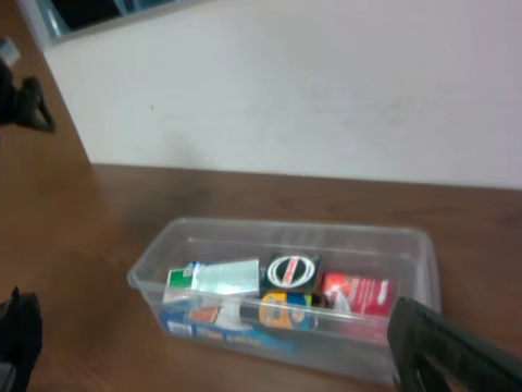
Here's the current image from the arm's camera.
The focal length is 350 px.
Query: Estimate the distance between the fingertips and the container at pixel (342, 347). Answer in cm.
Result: 28.0 centimetres.
